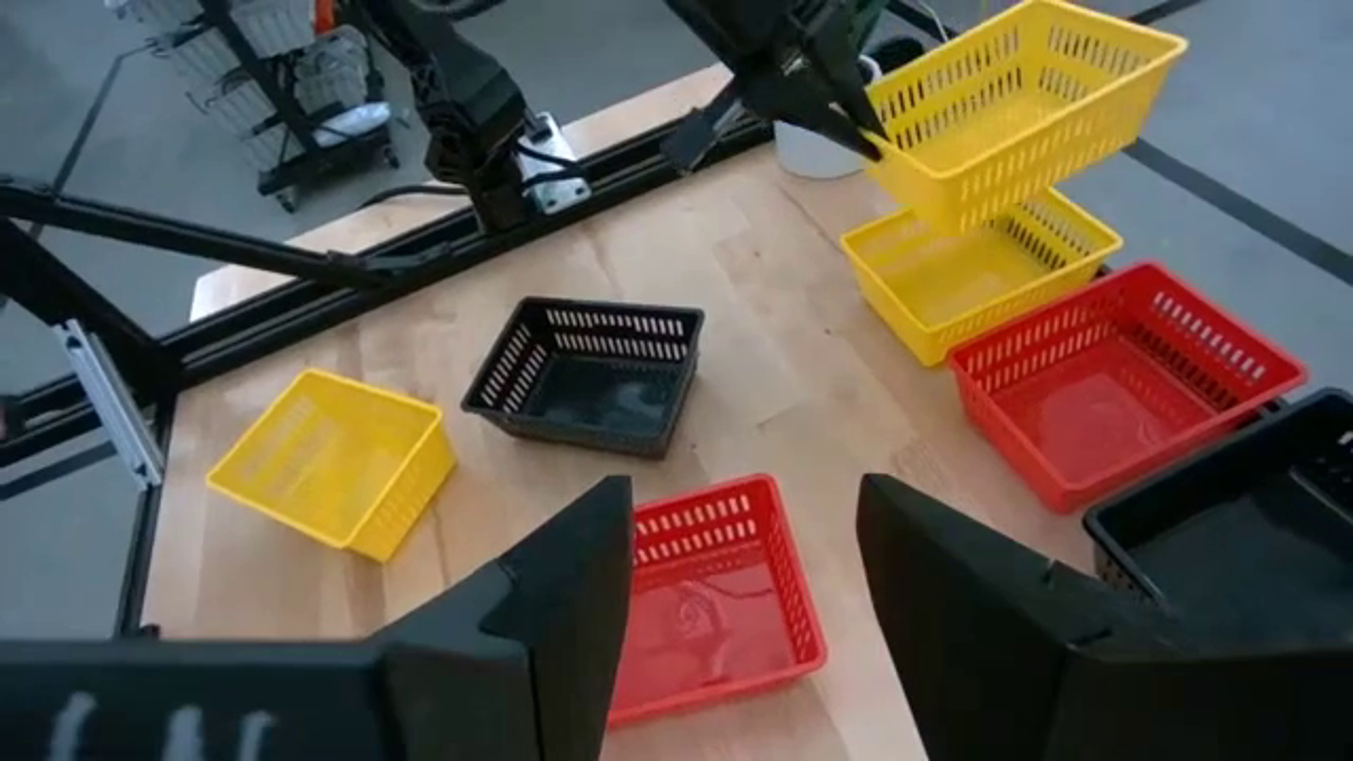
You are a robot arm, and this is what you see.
Width across the red basket near x=1125, y=373, please. (Unit: m) Roughly is fine.
About 0.15 m.
The red basket near x=1125, y=373 vs the black basket near x=584, y=377, which is nearer the lens?
The red basket.
